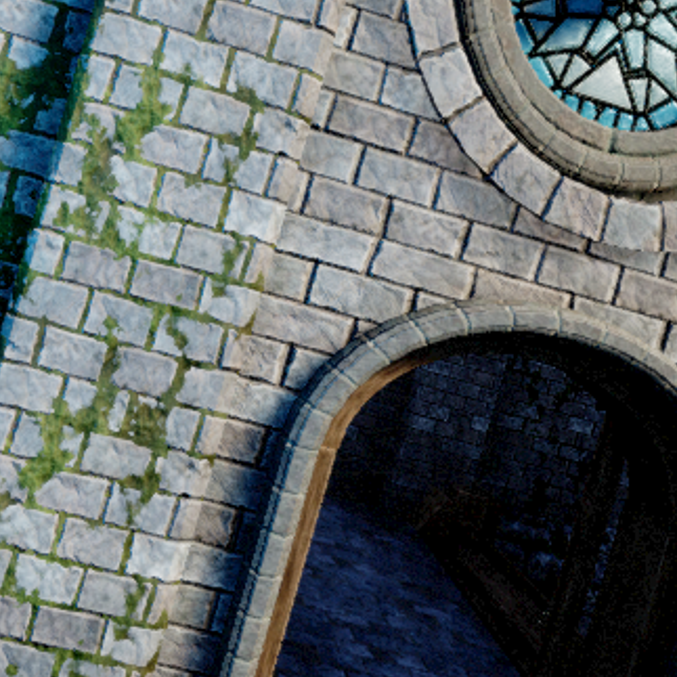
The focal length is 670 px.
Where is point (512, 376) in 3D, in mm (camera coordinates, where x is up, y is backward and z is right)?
(-421, -9349, 2245)

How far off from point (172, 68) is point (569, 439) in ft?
27.3

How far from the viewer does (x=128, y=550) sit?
2.86 m

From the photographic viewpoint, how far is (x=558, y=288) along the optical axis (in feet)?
10.5

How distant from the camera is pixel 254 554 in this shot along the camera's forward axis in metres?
2.98

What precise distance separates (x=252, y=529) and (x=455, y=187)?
1756 mm

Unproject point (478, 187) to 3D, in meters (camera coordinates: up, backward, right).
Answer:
(0.70, -3.04, 0.62)

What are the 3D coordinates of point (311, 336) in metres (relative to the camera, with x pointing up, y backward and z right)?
(0.03, -2.99, -0.13)

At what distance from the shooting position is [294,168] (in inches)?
109

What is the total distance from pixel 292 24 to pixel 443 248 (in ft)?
3.86

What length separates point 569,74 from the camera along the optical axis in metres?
3.30

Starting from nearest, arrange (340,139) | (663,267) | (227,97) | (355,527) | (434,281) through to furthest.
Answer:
(227,97) → (340,139) → (434,281) → (663,267) → (355,527)

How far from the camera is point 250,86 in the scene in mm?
2657

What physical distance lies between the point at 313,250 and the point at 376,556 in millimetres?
5435

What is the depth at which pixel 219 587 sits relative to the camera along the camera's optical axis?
3.08 m

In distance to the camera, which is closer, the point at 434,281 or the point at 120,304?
the point at 120,304

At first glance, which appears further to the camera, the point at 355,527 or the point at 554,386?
the point at 554,386

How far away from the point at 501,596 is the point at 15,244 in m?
5.94

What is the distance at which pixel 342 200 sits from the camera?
2.92 m

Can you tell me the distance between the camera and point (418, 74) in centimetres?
290

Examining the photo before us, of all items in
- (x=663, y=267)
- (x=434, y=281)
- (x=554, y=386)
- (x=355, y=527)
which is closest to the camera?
(x=434, y=281)

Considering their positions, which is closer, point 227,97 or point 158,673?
point 227,97

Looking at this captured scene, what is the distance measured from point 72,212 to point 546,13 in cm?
244
